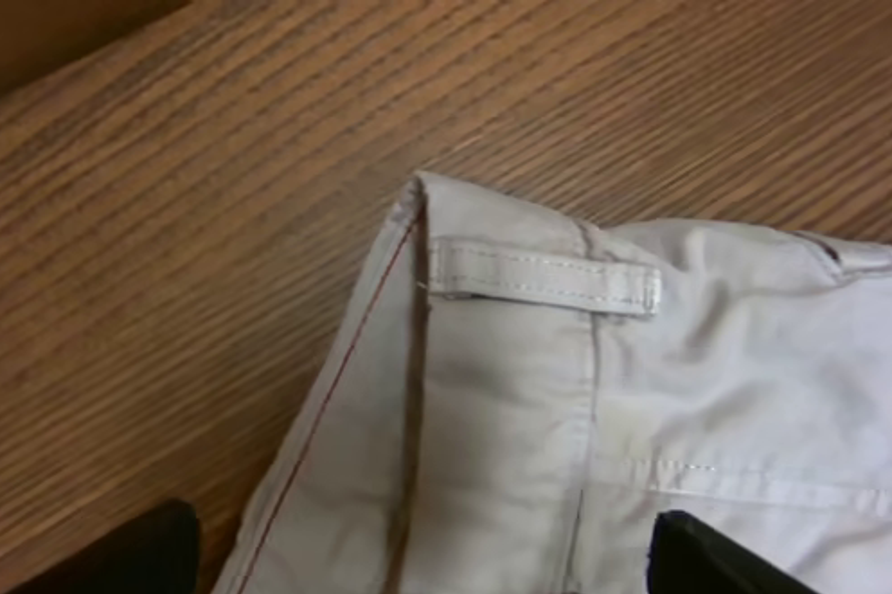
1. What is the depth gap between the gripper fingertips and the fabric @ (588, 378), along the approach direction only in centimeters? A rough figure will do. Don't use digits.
Five centimetres
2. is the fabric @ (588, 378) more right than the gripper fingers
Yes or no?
Yes
